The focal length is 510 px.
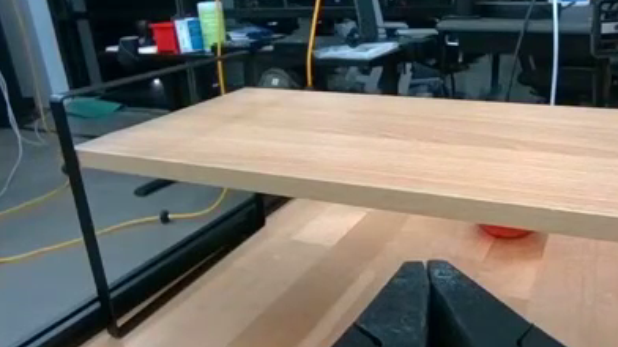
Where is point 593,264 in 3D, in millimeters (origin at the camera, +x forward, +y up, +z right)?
(432, -82, 257)

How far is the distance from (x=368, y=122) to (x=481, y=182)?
126mm

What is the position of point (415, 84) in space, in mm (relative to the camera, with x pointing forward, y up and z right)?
(2442, 428, 517)

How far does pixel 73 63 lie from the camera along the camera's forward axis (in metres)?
4.576

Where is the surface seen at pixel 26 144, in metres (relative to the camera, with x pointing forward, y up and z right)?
(4.183, 0.218, -2.163)

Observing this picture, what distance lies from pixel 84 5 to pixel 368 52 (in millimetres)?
3166

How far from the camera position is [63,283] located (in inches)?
87.97

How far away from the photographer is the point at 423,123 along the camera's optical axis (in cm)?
34.2

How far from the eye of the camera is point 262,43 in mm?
2372

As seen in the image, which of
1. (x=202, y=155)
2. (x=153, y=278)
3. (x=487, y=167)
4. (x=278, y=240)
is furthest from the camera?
(x=278, y=240)

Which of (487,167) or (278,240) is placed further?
(278,240)

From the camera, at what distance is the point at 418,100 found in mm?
405

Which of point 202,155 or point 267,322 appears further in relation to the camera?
point 267,322

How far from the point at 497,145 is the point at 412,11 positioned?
128.90 inches

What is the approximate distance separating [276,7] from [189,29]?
1382mm

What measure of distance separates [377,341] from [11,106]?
469.7 cm

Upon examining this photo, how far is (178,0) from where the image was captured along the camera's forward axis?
12.737 ft

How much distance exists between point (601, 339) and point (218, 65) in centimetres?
215.5

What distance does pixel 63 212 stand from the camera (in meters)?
2.968

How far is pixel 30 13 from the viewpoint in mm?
4155

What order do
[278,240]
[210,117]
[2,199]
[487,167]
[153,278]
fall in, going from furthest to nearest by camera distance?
[2,199]
[278,240]
[153,278]
[210,117]
[487,167]

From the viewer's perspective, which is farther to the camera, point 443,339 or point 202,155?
point 202,155

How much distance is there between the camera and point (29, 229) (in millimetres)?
2802
